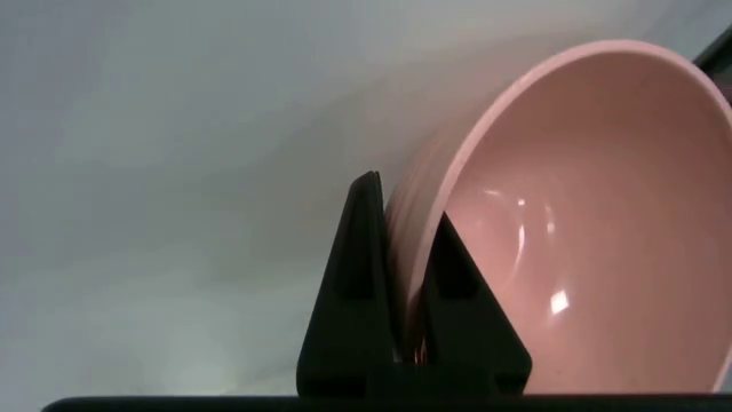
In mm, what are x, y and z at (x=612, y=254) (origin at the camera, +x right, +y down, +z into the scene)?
(114, 20, 172)

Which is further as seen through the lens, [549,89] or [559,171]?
[559,171]

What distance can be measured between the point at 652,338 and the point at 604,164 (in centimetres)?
7.8

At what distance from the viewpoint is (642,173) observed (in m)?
0.155

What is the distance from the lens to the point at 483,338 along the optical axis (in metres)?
0.070

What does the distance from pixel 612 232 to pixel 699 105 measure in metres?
0.065

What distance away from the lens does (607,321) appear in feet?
0.560

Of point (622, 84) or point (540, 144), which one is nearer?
point (622, 84)

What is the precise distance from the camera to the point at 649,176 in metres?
0.155

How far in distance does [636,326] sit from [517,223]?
0.220ft

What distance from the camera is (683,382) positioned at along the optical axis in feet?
0.497

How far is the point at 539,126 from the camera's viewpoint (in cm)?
14.7

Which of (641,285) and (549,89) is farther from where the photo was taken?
(641,285)

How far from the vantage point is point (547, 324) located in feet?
0.580

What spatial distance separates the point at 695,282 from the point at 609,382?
56 millimetres

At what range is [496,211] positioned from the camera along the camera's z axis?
175mm

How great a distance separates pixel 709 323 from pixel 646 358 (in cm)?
2.7

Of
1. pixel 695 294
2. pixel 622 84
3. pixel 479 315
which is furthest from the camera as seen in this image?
pixel 695 294

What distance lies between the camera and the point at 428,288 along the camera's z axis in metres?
0.082

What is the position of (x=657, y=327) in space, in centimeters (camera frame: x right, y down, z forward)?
(12.6, 5.0, 16.2)

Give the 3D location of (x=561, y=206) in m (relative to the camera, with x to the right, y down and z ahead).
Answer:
(0.091, -0.003, 0.175)

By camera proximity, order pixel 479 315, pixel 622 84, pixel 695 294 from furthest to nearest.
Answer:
pixel 695 294, pixel 622 84, pixel 479 315

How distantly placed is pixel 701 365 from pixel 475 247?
0.324 ft
